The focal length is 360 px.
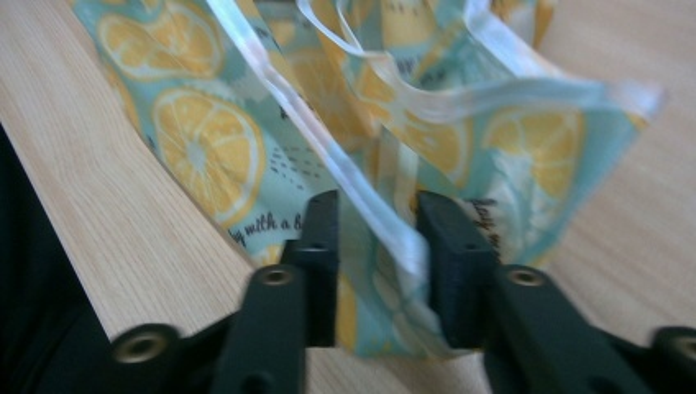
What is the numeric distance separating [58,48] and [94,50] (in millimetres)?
22

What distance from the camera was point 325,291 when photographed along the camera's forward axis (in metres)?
0.076

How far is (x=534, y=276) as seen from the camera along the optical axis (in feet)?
0.223

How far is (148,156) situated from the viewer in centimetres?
15.7

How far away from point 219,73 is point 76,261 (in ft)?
0.316

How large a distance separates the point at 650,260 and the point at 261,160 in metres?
0.137

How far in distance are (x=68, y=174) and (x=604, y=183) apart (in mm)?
219

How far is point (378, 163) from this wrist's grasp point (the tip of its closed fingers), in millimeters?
22

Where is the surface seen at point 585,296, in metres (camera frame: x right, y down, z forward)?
(0.077, 0.032, 0.114)

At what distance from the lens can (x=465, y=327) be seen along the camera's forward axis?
0.243 ft

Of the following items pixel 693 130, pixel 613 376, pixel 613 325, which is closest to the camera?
pixel 613 376

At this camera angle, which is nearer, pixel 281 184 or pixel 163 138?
pixel 281 184

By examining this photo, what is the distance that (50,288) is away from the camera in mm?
213

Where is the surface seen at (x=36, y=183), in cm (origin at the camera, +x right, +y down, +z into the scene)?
(-13.7, -0.6, 15.6)

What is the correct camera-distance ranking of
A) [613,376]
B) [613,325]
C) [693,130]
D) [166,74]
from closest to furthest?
1. [613,376]
2. [613,325]
3. [693,130]
4. [166,74]

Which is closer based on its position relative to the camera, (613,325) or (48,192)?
(613,325)

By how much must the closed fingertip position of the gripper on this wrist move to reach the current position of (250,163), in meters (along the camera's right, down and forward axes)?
(-0.045, -0.019, 0.021)

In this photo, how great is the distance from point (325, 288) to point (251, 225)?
0.055 metres

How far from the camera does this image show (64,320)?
20.5 centimetres

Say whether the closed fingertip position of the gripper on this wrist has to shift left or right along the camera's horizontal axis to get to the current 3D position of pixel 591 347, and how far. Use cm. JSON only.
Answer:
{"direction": "right", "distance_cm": 2.6}

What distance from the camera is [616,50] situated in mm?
156

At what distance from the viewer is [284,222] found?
4.77 inches

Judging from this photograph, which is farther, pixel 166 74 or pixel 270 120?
pixel 166 74

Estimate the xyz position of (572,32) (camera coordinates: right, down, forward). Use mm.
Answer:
(103, -76, 163)

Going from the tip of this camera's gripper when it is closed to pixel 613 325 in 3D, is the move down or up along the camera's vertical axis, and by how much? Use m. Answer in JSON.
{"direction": "down", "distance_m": 0.034}

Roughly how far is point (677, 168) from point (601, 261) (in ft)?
0.160

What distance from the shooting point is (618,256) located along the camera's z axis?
0.118m
